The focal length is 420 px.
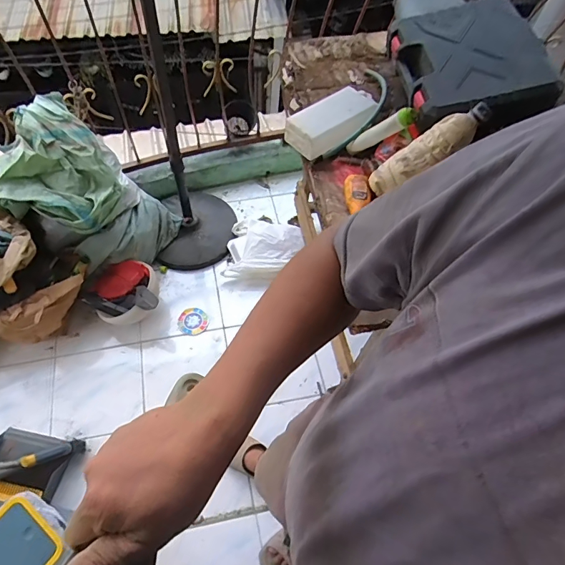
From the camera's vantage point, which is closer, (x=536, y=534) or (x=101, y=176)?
(x=536, y=534)

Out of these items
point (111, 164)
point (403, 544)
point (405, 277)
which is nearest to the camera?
point (403, 544)

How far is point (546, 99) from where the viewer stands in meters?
0.870

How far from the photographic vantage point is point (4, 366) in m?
1.333

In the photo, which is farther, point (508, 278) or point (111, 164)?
point (111, 164)

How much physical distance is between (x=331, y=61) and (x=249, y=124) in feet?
2.252

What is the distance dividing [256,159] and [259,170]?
1.87 inches

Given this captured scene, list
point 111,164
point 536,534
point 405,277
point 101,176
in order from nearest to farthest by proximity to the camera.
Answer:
point 536,534 → point 405,277 → point 101,176 → point 111,164

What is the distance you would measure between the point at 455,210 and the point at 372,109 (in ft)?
2.625

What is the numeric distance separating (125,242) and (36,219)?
0.939 feet

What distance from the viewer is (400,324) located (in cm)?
26.4

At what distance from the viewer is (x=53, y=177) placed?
121.3cm

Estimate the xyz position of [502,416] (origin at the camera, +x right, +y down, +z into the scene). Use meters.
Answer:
(0.094, 0.058, 0.188)

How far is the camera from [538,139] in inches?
8.22

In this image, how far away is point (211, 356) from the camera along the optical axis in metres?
1.404

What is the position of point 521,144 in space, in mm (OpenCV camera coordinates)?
(117, -68, 217)

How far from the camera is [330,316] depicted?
13.82 inches

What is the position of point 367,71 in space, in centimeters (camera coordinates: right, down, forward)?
(21.3, -53.9, 109.3)

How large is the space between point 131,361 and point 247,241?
1.952ft

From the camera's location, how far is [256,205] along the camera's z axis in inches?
70.45

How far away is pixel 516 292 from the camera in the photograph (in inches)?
7.83

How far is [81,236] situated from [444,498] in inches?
53.43

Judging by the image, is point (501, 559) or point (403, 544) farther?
point (403, 544)
